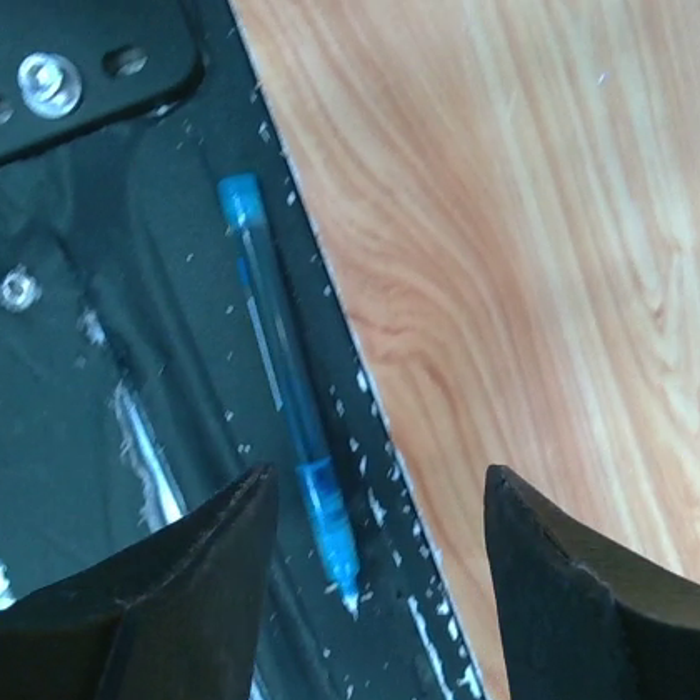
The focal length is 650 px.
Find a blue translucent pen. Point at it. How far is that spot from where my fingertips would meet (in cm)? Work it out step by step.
Where the fingertips would meet: at (357, 479), depth ≈ 14.9 cm
Blue translucent pen: at (240, 190), depth ≈ 16.5 cm
Forward = object depth − fingertip depth = 16.5 − 14.9 = 1.6 cm
Right of the fingertips ≈ -3.0 cm
Down from the fingertips ≈ -7.1 cm
Straight-line distance = √(forward² + right² + down²) = √(1.6² + (-3.0)² + (-7.1)²) = 7.9 cm
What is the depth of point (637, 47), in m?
0.165
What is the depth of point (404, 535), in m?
0.185
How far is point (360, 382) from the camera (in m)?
0.178
